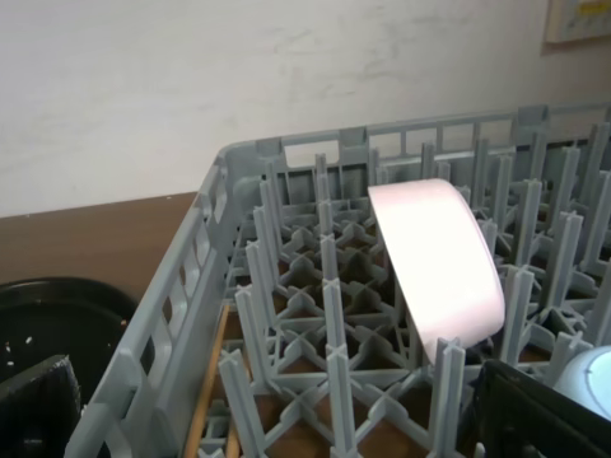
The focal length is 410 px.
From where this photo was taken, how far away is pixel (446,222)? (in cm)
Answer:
24.0 cm
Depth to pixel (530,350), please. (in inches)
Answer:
11.9 in
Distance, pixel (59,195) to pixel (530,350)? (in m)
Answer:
0.659 m
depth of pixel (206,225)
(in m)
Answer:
0.354 m
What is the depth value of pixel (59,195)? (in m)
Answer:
0.631 m
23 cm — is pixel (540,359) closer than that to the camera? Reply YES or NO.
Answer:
NO
